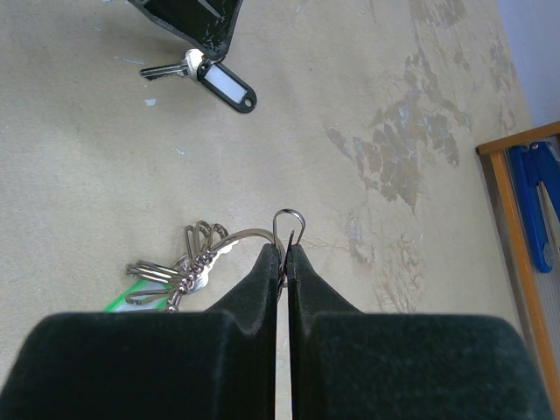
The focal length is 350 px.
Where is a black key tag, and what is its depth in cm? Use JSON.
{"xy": [213, 74], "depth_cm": 24.5}
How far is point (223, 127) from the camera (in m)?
0.248
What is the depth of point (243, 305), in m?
0.082
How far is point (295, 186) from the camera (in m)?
0.271
